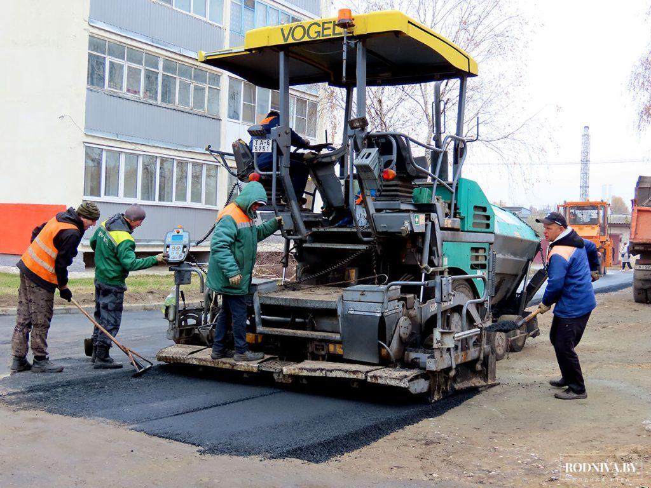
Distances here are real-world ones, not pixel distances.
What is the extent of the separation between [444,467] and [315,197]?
12.3ft

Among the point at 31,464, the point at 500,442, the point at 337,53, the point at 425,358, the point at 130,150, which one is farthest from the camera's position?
the point at 130,150

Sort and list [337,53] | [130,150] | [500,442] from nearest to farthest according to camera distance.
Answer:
[500,442], [337,53], [130,150]

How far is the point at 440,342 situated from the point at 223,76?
18.8 m

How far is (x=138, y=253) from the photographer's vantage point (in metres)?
20.9

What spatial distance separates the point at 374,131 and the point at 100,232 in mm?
2878

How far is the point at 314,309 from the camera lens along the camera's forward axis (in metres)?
6.58

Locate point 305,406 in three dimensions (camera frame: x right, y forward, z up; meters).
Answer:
(-0.16, 5.86, -1.29)

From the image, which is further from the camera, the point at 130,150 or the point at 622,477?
the point at 130,150

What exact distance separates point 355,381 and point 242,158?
7.93ft

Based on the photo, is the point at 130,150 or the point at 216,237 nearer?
the point at 216,237

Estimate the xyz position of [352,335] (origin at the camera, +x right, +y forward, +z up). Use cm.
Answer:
(22, 609, -75)

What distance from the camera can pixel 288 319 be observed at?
6777mm

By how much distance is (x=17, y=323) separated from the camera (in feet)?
22.8

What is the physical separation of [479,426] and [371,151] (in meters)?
2.34

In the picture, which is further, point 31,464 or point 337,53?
point 337,53

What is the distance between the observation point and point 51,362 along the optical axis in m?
7.27

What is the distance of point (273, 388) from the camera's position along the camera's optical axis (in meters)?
6.48

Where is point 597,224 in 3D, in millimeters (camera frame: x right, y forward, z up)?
(10110, 27406, 720)

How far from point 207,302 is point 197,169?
1569 centimetres

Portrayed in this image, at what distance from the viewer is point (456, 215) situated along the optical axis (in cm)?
741

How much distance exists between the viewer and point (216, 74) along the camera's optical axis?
23.3 meters

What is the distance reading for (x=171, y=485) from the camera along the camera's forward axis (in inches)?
157
